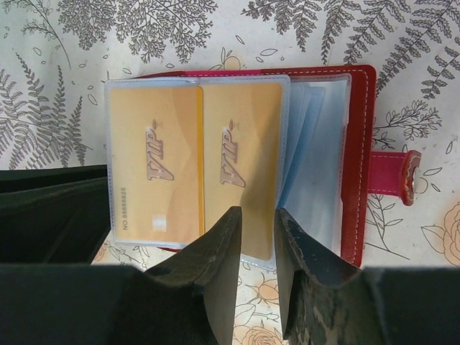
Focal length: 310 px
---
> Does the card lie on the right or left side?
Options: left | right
left
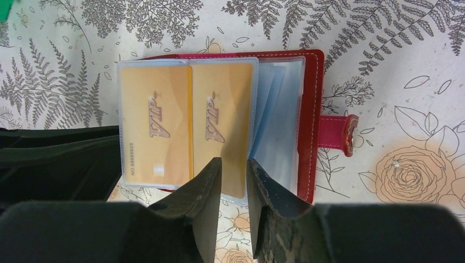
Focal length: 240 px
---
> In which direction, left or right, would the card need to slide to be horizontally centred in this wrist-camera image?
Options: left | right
right
